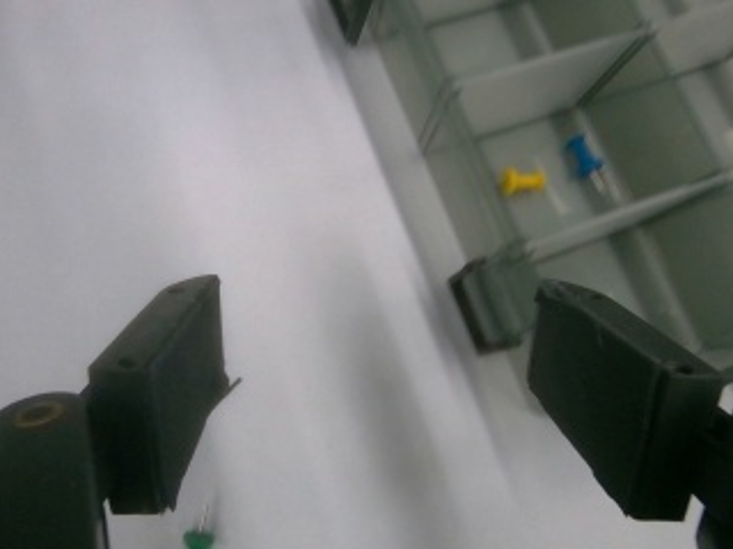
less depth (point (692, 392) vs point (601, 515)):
Point (692, 392)
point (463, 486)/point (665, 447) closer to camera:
Point (665, 447)
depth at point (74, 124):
16.6 centimetres
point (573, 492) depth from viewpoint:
16.0 centimetres
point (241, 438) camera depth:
15.2 centimetres
